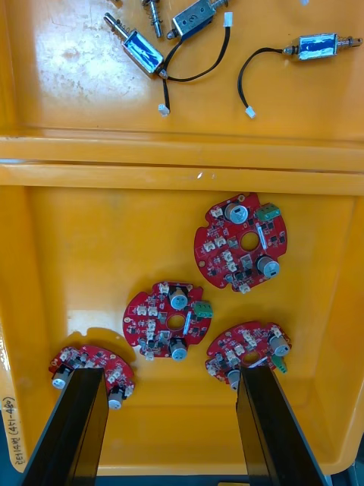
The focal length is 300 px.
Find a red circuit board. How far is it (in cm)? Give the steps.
Pixel: (211, 247)
Endpoints: (212, 283), (265, 204)
Size in the image = √((265 − 212)² + (283 − 204)²) = 95 px
Actual size ≈ 8.8 cm
Distance from the camera = focal length × actual size / size in the image = 300 × 8.8 / 95 = 27.8 cm
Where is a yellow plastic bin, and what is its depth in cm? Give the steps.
Pixel: (91, 193)
Endpoints: (181, 473), (182, 84)
Size in the image = √((182 − 181)² + (473 − 84)²) = 389 px
Actual size ≈ 36.9 cm
Distance from the camera = focal length × actual size / size in the image = 300 × 36.9 / 389 = 28.5 cm
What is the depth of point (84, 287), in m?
0.297
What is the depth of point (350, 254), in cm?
28.2
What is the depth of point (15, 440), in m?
0.272
